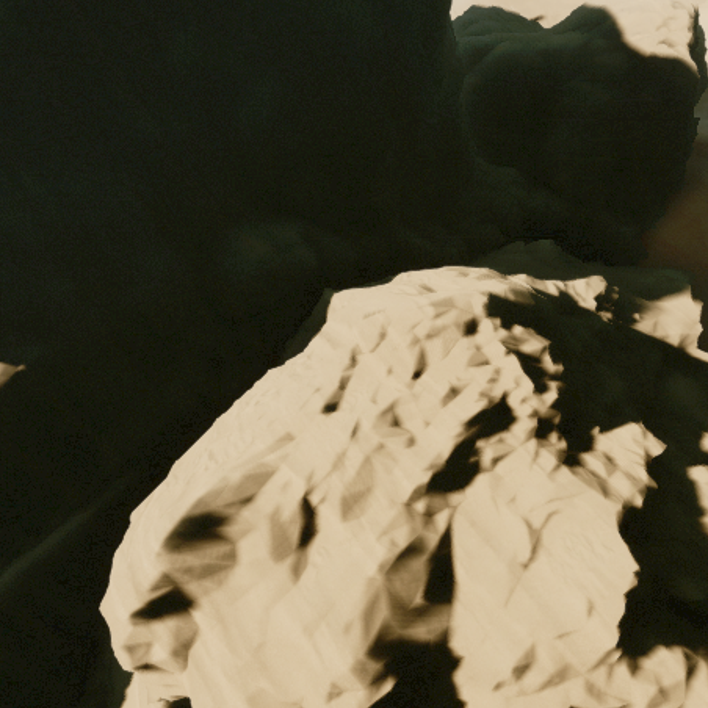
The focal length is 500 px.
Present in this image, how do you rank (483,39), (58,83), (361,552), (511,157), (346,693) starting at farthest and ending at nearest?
1. (483,39)
2. (511,157)
3. (58,83)
4. (361,552)
5. (346,693)

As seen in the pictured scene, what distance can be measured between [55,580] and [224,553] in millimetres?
8837

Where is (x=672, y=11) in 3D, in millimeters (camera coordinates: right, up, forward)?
(18782, 20100, 27953)

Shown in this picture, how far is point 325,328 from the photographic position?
650 inches

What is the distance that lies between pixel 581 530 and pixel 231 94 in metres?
22.6

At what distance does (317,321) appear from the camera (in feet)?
60.4

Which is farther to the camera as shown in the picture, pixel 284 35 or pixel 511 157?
pixel 511 157

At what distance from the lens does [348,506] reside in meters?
11.2

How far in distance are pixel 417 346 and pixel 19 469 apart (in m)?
12.3

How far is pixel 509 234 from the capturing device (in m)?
27.1

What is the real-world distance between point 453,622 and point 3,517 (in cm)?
1392

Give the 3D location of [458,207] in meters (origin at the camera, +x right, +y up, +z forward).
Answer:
(5.63, 7.77, 26.29)

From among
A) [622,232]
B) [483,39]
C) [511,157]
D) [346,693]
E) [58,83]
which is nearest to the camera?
[346,693]

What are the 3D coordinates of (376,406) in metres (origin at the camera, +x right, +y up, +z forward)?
(0.61, -1.30, 12.30)

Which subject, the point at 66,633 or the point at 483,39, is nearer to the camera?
the point at 66,633

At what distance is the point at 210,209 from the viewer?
2200 cm

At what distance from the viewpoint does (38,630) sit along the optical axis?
15.4 m

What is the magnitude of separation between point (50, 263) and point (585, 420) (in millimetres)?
18230

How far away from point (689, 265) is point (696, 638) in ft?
73.2

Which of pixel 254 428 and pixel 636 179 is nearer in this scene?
pixel 254 428

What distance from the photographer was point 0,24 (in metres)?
20.5

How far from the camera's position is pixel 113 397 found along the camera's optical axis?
17053 mm

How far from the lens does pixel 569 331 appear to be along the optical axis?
1598 cm
